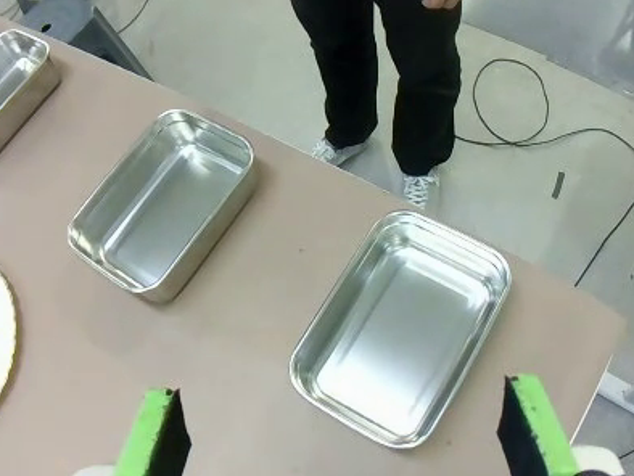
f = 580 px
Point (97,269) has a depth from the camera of 524 mm.
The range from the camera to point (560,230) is 1426 mm.
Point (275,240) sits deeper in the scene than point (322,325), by 83 mm.
